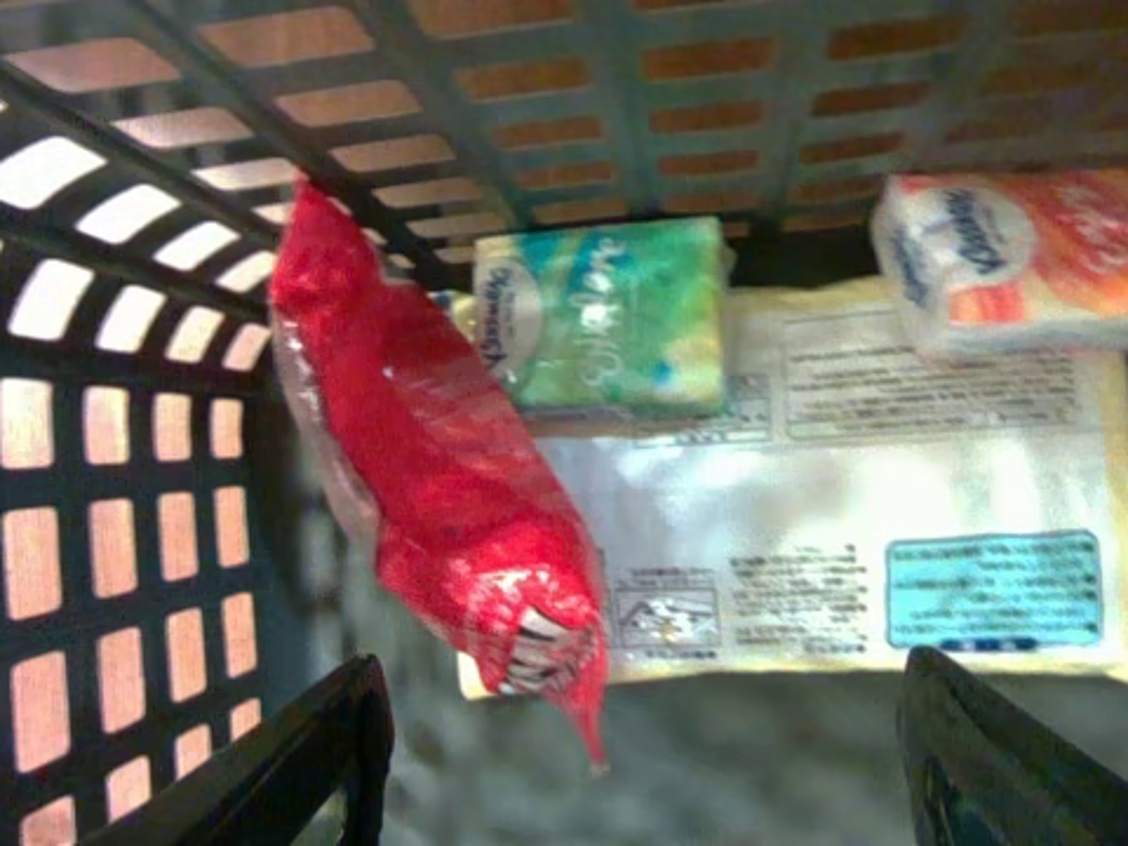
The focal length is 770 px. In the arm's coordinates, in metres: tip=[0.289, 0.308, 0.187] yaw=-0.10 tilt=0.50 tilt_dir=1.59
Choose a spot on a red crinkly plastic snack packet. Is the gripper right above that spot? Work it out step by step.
Red crinkly plastic snack packet: pixel (442, 485)
Spot straight below the gripper: (677, 557)
Offset right in the image ≈ -0.051 m
Offset up in the image ≈ 0.023 m
Image right, in the arm's axes = (cos(yaw), sin(yaw)) = (cos(-0.10), sin(-0.10)) = (0.995, -0.100)
Image up, in the arm's axes = (-sin(yaw), cos(yaw)) = (0.100, 0.995)
Move = offset right × image right + offset up × image up = -0.051 × (0.995, -0.100) + 0.023 × (0.100, 0.995) = (-0.048, 0.028) m
Goal = tip + move = (0.289, 0.308) + (-0.048, 0.028) = (0.241, 0.336) m
Distance to move = √((-0.048)² + 0.028²) = 0.056 m
Lined up (within 0.02 m)? 0.056 ≥ 0.02, so no
